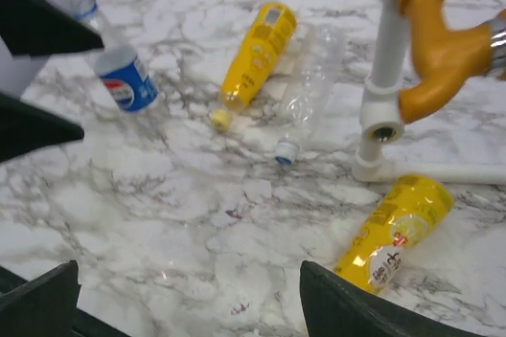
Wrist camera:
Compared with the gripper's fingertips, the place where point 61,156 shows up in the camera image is higher.
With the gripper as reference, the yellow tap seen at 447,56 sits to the right.
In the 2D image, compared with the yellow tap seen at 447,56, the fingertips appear lower.
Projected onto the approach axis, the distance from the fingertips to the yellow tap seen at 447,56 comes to 11.9 centimetres.
